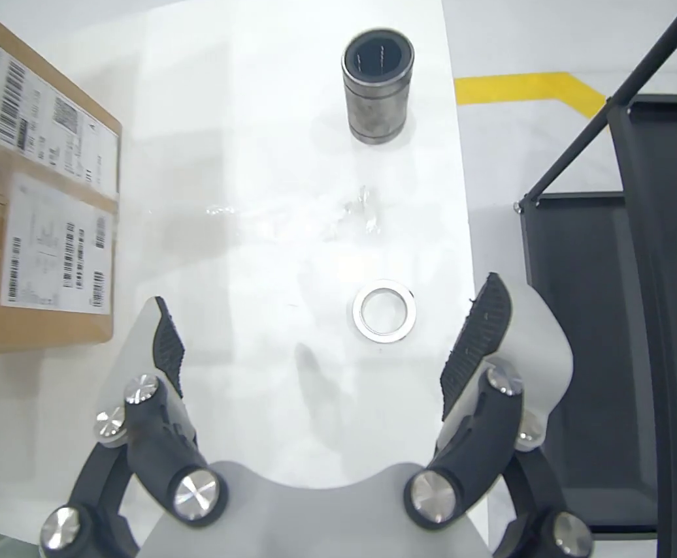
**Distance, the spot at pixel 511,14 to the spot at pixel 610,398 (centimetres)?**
It comes to 126.8 centimetres.

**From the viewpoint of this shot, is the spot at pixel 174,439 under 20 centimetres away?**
yep

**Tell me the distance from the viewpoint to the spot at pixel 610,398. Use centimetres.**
About 67.6 centimetres from the camera.

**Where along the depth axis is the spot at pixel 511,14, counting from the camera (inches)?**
Roughly 41.4 inches.

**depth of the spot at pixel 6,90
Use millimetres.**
The depth is 200 millimetres.

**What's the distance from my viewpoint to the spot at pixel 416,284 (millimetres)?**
Depth: 256 millimetres.

